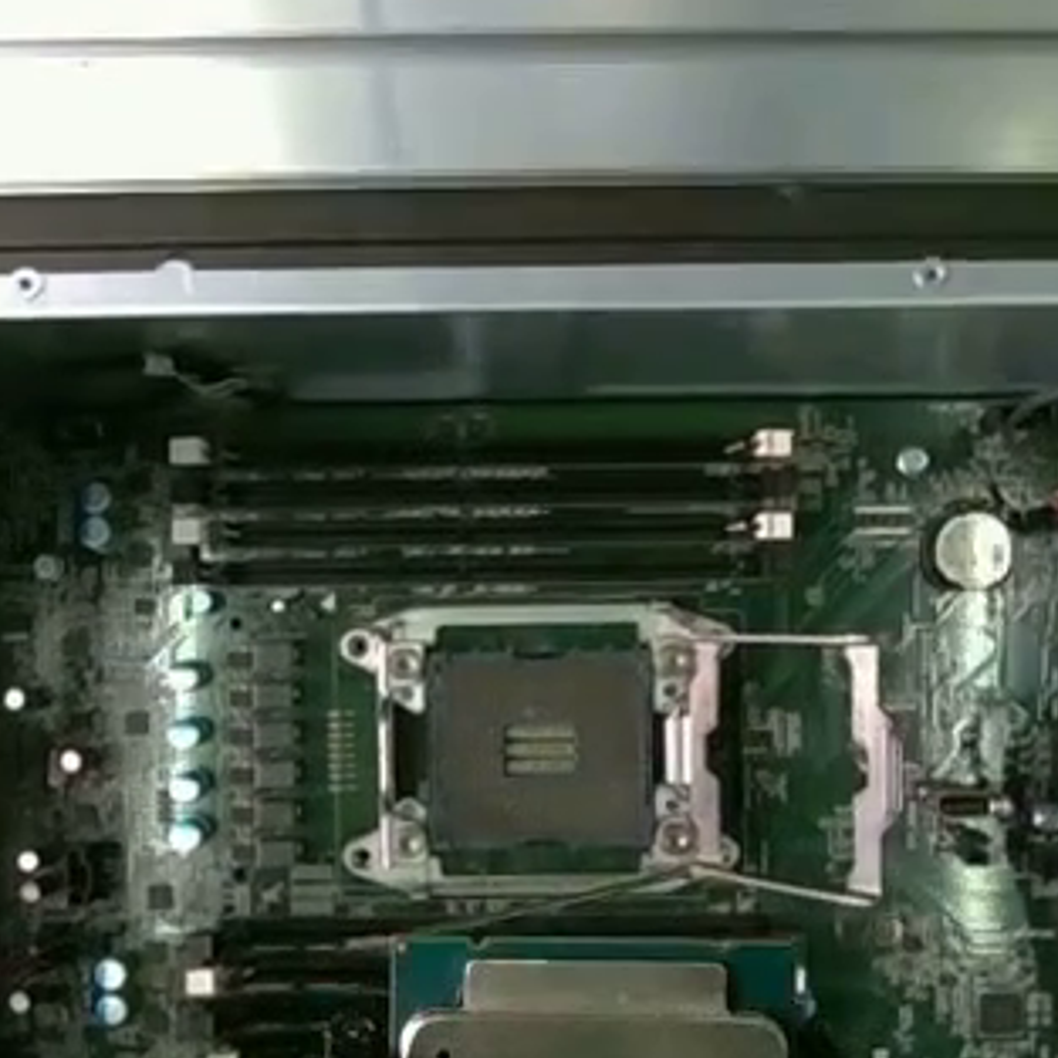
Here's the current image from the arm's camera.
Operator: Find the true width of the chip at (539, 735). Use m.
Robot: Looks like 0.057 meters.
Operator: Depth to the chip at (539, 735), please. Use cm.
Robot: It's roughly 35.0 centimeters from the lens.
